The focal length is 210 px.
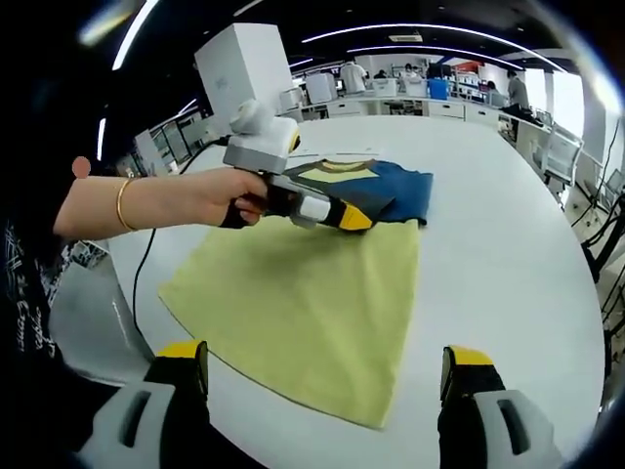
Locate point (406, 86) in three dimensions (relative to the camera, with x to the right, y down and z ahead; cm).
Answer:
(91.1, -176.3, 154.1)

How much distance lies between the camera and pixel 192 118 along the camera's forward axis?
4366mm

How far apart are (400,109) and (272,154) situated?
14.867ft

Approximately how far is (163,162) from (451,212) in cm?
668.9

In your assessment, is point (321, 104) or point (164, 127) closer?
point (321, 104)

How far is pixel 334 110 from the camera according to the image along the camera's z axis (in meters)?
1.98

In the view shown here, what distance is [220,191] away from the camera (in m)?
0.17

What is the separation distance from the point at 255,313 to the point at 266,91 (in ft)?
10.18

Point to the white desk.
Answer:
(507,245)

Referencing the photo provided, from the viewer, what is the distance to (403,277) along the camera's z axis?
198 millimetres

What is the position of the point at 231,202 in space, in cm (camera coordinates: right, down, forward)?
(-9.4, -5.0, 19.8)

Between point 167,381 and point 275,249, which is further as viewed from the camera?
point 275,249

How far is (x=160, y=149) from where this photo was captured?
13.440 feet

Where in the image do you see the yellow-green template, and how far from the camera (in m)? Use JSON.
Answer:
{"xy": [304, 314], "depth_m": 0.195}

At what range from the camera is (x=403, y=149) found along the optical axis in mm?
446

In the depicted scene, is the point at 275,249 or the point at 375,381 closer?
the point at 375,381

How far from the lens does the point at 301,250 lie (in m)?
0.26

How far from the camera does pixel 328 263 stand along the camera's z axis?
23.5 centimetres

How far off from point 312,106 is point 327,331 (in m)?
2.57
